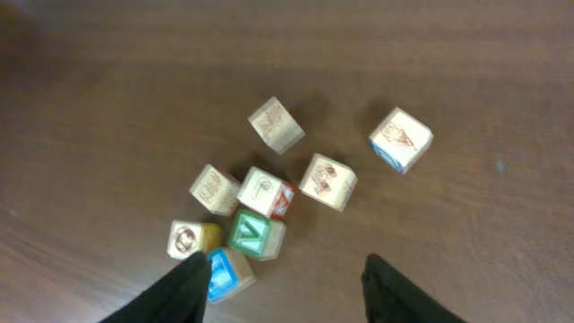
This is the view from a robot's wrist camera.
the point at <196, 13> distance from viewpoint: 0.355 metres
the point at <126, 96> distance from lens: 0.362 metres
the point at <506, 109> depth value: 0.215 metres
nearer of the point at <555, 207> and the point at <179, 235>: the point at <555, 207>
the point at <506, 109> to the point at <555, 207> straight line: 0.075 metres
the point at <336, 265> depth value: 0.229 metres
